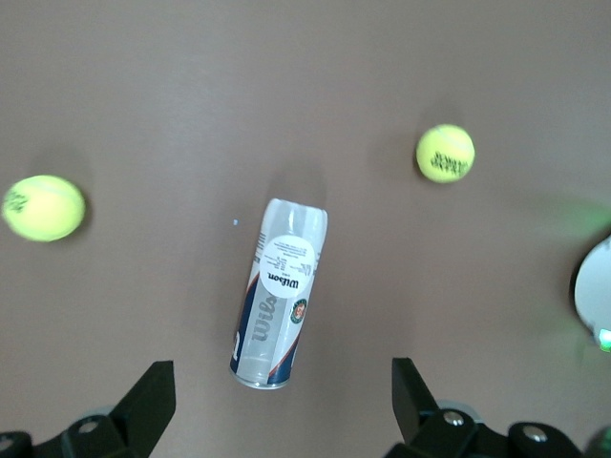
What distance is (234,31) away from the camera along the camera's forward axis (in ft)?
1.404

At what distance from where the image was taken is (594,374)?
60.1cm

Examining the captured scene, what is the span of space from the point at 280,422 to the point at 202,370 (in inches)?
5.13

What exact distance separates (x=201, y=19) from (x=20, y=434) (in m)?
0.439

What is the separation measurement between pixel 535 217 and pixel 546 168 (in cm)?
7.2

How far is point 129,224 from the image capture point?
432 millimetres

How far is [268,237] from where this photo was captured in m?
0.411

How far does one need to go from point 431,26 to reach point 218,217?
0.368 metres

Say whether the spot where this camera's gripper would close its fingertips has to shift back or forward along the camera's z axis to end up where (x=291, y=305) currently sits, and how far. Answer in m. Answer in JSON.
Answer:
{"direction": "forward", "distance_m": 0.247}

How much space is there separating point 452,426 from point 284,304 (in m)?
0.316

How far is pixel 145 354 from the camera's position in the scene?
454mm

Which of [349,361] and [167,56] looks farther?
[349,361]

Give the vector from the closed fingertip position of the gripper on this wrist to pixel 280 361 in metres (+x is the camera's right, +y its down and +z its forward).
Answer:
(-0.020, 0.088, 0.252)

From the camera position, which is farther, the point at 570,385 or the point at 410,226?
the point at 570,385

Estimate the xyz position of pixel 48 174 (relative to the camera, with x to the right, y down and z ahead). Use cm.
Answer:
(-29.0, -6.3, 40.8)

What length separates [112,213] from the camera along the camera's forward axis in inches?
16.80

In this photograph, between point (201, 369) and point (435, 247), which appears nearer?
point (201, 369)

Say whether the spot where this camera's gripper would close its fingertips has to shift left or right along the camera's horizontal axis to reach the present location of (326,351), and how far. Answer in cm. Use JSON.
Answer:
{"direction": "right", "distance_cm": 3.6}

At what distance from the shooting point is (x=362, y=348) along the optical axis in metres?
0.511

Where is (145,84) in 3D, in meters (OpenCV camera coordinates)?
(-0.184, -0.166, 0.417)

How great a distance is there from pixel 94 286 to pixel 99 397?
140 mm

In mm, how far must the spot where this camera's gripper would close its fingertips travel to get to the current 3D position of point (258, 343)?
260

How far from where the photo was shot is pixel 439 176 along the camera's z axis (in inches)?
17.92

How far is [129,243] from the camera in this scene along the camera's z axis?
17.11 inches

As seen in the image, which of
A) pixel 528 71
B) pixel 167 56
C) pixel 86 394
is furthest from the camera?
pixel 528 71

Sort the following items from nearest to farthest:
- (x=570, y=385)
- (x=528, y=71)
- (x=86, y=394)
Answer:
(x=86, y=394), (x=528, y=71), (x=570, y=385)

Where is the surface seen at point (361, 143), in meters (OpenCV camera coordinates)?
(0.069, -0.112, 0.475)
